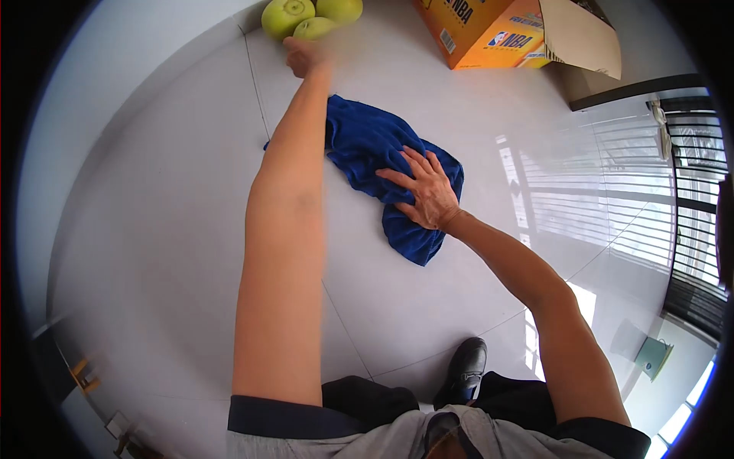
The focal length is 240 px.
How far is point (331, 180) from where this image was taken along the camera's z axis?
1.206 ft

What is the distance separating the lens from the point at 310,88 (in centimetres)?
22.5

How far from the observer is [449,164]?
37.1 cm

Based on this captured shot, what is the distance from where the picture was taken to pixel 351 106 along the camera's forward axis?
1.120ft

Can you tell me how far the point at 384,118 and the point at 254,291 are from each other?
32.8 cm

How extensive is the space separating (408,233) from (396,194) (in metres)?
0.072

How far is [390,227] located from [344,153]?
14.0 centimetres

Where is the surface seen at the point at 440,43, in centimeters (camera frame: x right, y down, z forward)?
(12.5, -36.2, 32.6)

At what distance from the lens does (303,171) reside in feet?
0.629

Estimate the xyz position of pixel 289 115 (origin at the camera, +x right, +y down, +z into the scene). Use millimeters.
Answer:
(-90, -125, 214)

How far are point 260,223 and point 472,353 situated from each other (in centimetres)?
46.3

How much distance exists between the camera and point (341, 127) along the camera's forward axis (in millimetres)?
339

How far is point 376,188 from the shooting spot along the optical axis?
1.173ft

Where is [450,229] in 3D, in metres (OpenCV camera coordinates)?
(0.114, -0.007, 0.344)

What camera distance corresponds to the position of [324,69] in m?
0.241

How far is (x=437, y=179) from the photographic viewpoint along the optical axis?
352mm
